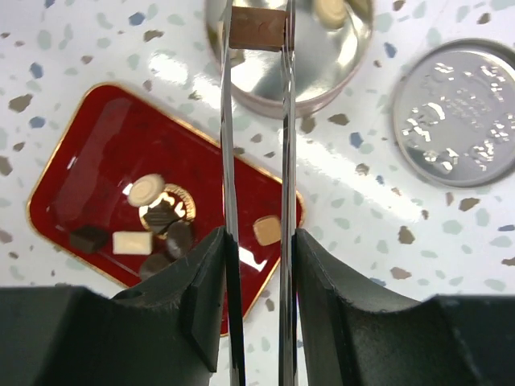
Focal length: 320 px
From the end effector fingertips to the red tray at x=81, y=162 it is 10.0 inches.
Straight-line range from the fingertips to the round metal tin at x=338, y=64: 8.9 inches.
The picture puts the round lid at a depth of 11.9 inches.
